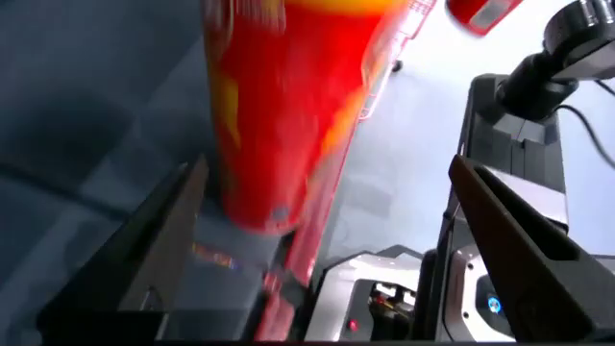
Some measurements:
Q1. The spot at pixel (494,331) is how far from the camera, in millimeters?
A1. It's 360 mm away.

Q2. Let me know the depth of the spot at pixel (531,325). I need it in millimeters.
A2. 83 mm or so.

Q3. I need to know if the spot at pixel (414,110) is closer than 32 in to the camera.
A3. no

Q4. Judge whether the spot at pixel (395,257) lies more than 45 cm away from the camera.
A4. yes

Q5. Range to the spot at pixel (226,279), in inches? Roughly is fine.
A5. I'd say 8 in.

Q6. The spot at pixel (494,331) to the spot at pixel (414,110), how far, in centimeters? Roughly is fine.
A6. The distance is about 139 cm.

